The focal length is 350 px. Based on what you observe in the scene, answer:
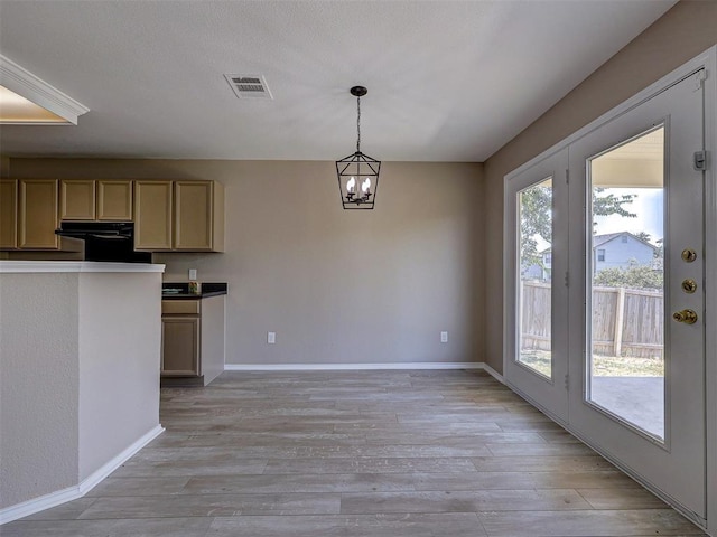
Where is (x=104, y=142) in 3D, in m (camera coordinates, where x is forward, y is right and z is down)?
(3.62, -2.61, -1.29)

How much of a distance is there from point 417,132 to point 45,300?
3.02m

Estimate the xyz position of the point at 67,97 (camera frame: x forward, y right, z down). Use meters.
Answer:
(2.67, -2.20, -1.29)

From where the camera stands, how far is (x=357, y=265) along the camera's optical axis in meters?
4.21

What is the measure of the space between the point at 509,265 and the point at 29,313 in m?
3.67

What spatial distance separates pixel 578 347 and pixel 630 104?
155 centimetres

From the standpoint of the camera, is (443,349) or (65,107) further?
(443,349)

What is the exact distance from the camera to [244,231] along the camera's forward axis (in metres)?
4.18

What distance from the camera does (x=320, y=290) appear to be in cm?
420

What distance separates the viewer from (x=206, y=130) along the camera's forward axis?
3.32 meters

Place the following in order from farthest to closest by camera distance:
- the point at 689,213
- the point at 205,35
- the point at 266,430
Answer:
the point at 266,430 → the point at 205,35 → the point at 689,213

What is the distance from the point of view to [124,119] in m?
3.07

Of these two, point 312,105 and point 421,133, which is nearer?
point 312,105

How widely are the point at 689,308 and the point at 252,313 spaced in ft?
12.4

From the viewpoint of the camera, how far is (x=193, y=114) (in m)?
2.98

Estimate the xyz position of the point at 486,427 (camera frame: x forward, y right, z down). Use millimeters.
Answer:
(2605, 947, 1179)

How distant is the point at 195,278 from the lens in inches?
163

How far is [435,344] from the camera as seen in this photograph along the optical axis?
4211 millimetres

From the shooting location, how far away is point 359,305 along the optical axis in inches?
166

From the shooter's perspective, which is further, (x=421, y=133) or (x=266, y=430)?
(x=421, y=133)

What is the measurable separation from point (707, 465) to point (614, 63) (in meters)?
2.19

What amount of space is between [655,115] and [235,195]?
3816mm

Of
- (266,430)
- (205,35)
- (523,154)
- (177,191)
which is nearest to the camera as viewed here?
(205,35)
